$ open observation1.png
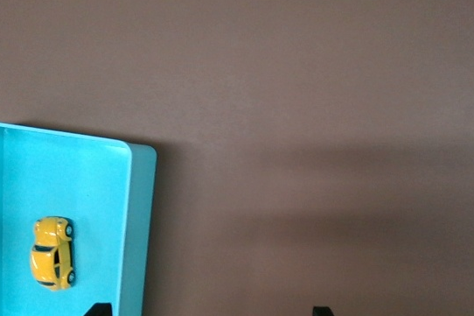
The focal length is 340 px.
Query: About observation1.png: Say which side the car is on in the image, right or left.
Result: left
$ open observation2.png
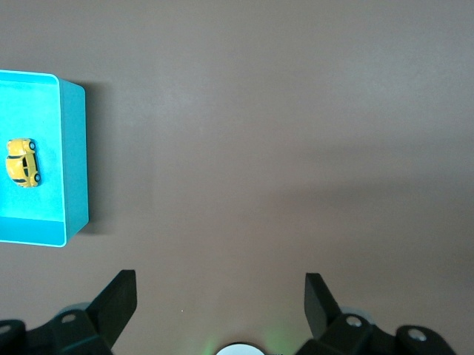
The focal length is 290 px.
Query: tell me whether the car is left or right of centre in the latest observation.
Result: left
